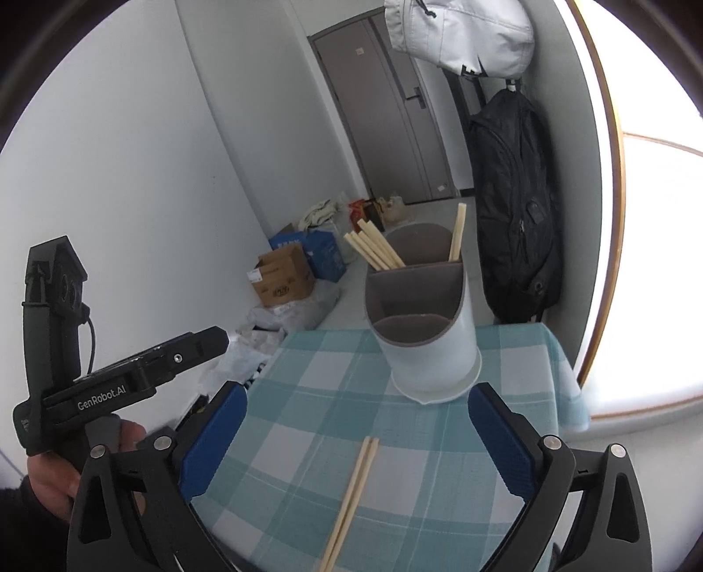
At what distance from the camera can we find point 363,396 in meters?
0.342

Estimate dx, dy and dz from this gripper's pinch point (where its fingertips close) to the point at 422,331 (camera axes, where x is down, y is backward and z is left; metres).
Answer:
(-0.012, -0.130, -0.060)

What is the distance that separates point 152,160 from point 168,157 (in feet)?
0.283

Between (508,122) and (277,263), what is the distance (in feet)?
3.545

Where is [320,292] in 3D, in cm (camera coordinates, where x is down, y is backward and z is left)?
(-6.8, -132.7, 19.0)

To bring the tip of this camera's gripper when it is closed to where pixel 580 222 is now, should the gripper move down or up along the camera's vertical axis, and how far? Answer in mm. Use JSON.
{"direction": "up", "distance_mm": 156}

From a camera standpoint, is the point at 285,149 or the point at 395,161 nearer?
the point at 285,149

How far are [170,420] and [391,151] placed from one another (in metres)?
2.572

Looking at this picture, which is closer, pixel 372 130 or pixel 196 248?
pixel 196 248

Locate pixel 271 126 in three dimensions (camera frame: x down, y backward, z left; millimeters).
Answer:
(-1201, -1454, 587)

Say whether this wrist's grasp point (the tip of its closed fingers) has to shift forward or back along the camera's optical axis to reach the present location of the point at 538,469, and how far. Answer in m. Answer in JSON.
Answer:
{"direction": "back", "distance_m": 0.075}

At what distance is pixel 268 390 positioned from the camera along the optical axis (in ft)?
1.322

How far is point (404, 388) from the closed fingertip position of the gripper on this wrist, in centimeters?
19.5

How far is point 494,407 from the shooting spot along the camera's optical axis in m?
0.082

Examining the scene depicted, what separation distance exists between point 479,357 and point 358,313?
0.975 metres

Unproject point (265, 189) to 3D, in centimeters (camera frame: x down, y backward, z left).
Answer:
(-70.0, -144.8, 56.5)

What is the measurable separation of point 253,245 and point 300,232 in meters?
0.267

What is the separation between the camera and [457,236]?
24.3 cm

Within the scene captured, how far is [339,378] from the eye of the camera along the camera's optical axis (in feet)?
1.257

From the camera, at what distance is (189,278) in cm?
101.4

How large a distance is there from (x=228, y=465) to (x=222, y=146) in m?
1.437

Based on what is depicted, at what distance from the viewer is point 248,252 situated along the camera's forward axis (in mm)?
1317

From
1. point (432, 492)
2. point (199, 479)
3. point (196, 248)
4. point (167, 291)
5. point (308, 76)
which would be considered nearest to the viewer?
point (199, 479)

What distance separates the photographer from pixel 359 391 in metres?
0.351

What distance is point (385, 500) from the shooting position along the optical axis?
217 millimetres

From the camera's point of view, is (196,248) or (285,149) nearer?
(196,248)

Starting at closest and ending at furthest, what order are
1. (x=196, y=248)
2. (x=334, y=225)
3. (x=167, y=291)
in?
(x=167, y=291) → (x=196, y=248) → (x=334, y=225)
